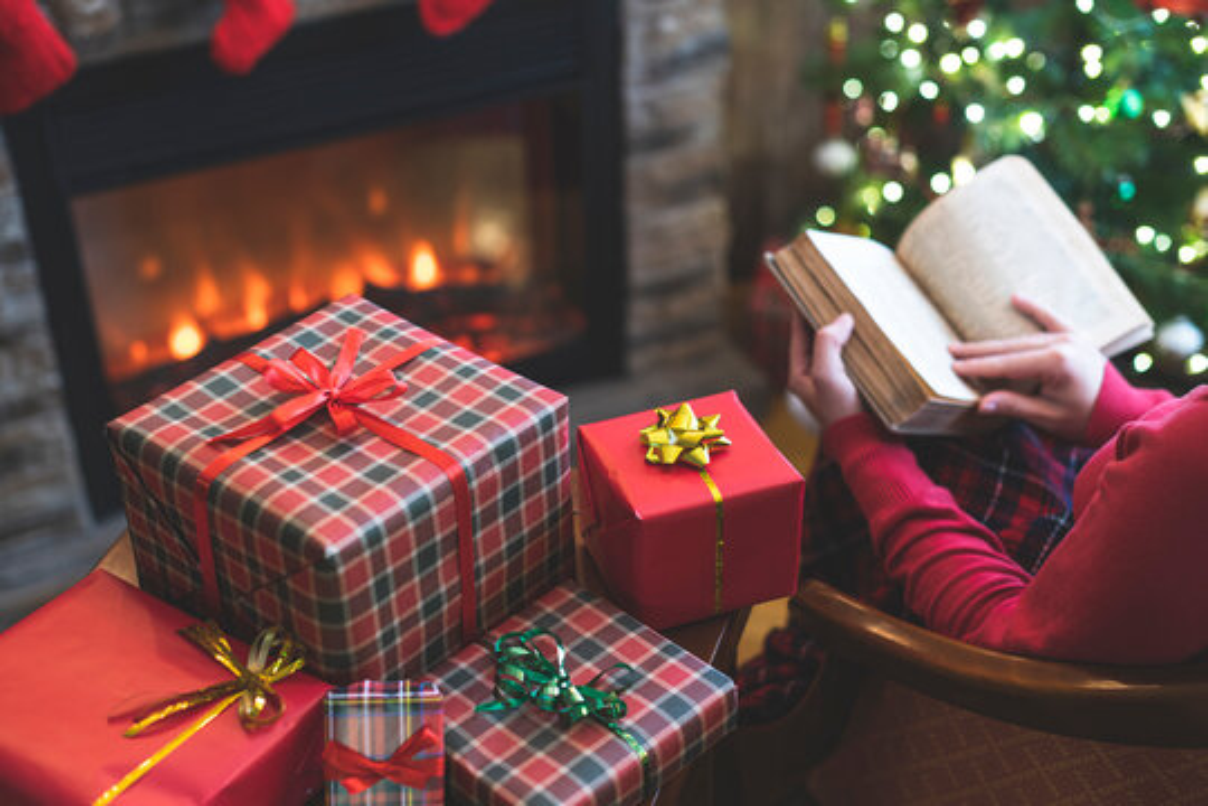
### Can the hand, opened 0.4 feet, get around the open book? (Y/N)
N

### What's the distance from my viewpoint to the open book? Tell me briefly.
Estimated at 5.4 feet.

